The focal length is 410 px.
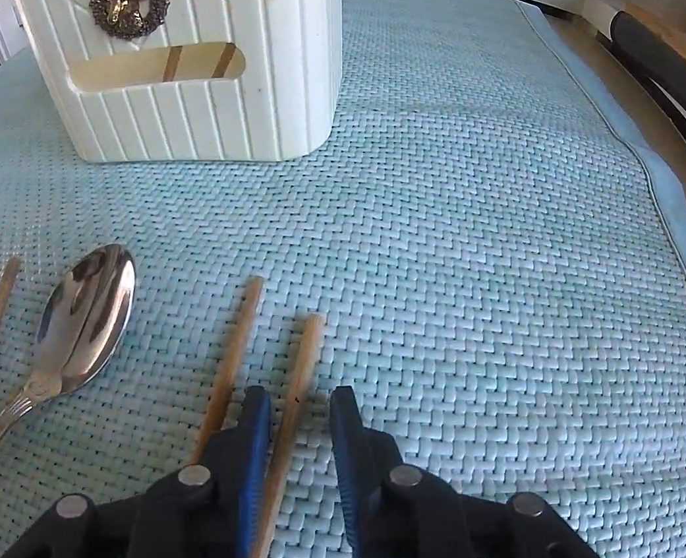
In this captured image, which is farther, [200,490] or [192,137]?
[192,137]

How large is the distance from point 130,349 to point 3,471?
0.241ft

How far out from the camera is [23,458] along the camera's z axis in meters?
0.10

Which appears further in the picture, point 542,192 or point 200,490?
point 542,192

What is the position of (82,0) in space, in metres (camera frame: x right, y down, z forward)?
(-0.107, -0.122, 0.116)

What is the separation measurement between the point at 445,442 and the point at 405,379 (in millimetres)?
25

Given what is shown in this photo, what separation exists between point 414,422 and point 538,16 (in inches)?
21.36

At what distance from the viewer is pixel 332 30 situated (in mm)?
172

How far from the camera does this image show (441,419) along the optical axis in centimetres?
12.3

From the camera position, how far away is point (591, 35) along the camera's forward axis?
0.42 metres

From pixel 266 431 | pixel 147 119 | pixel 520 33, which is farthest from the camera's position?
pixel 520 33

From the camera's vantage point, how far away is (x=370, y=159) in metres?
0.20

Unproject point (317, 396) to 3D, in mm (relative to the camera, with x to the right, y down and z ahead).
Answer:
(-8, 38, 126)

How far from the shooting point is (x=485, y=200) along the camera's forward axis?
186 mm

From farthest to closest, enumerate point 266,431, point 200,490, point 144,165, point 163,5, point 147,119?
point 144,165
point 147,119
point 163,5
point 266,431
point 200,490

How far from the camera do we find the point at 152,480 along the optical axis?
10.6 centimetres

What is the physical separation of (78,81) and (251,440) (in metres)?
0.19

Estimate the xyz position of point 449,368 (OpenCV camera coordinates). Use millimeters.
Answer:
(37, 30, 134)

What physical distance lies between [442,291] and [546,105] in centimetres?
20.0

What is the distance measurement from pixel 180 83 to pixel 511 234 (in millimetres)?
164

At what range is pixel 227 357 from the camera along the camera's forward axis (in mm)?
131

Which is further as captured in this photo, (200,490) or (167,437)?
(167,437)

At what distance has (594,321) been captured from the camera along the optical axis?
14.6 centimetres
